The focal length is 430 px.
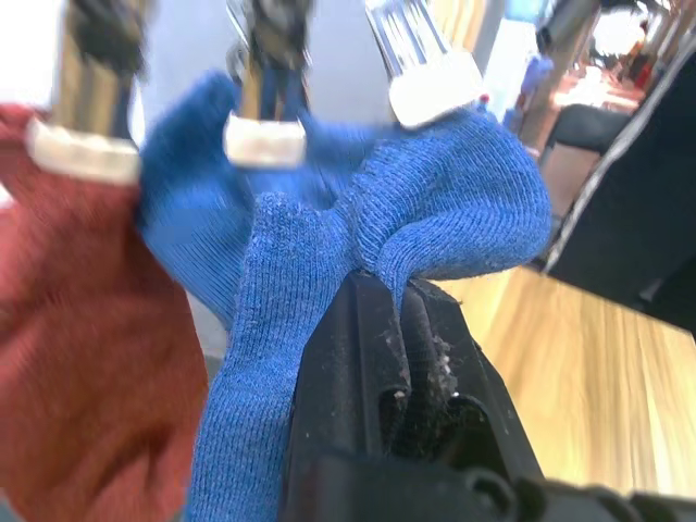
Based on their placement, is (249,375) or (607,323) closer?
(249,375)

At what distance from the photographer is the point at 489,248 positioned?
96 mm

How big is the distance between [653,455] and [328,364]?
342 millimetres

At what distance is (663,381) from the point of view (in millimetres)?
355

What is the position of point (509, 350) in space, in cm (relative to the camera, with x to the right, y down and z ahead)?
(14.7, 8.6, 38.8)

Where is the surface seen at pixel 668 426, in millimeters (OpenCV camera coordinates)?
(240, 128, 316)

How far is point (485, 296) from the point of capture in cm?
46.3

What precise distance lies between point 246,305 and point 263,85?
0.065m

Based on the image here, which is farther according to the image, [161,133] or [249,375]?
[161,133]

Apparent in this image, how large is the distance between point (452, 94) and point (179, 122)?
0.080 meters

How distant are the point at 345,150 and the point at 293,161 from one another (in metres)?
0.017

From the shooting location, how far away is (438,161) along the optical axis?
100mm

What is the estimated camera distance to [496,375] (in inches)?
2.66

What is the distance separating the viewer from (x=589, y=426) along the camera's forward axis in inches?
12.49

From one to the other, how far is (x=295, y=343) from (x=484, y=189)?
0.055 meters

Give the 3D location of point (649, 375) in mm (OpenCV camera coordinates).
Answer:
(258, 102, 361)

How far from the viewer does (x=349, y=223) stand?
10.0cm

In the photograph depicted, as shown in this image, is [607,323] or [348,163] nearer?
[348,163]

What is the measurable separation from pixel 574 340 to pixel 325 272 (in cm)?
37.8

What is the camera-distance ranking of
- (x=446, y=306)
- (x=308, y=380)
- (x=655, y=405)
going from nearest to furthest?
(x=308, y=380)
(x=446, y=306)
(x=655, y=405)

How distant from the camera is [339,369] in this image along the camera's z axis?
0.063m

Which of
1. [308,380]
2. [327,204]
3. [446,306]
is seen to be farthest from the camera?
[327,204]

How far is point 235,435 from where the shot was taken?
0.079 meters
